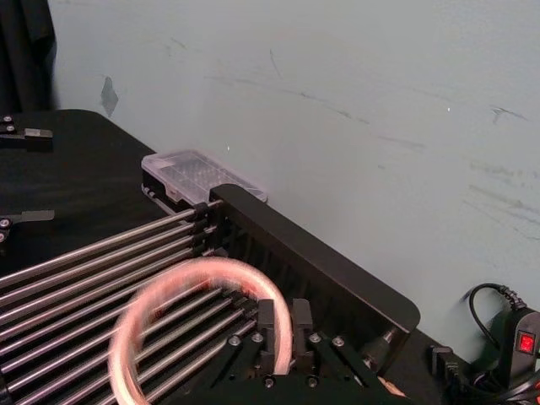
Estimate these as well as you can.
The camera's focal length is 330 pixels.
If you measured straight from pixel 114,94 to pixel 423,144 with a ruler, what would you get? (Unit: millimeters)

~589 millimeters.

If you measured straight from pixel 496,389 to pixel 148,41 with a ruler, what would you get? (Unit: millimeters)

~602 millimeters.

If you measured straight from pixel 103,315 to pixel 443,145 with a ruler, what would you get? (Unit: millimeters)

~316 millimeters.

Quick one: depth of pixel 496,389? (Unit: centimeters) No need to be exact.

~25 centimeters.

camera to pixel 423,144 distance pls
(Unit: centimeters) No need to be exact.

~28 centimeters.

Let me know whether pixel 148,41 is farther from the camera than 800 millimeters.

No.

